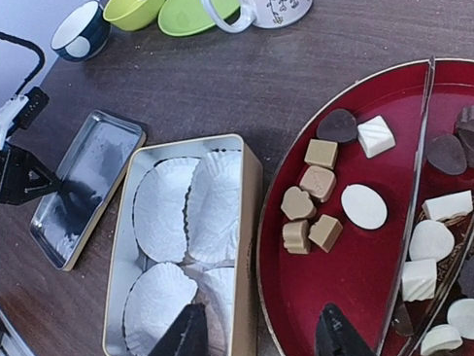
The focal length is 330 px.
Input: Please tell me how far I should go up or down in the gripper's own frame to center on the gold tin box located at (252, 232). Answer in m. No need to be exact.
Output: down by 0.08
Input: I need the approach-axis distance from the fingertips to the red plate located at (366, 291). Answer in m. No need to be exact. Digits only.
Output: 0.09
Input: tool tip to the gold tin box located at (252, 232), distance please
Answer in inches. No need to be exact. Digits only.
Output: 6
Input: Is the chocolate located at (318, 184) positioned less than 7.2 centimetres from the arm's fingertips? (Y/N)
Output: N.
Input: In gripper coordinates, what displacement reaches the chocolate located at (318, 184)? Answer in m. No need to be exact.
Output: right by 0.05, down by 0.05, forward by 0.16
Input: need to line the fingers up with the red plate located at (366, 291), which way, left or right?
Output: right
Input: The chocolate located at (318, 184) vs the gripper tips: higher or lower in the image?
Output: Higher.
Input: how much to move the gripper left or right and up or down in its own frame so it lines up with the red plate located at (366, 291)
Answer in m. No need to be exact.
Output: right by 0.08, down by 0.10
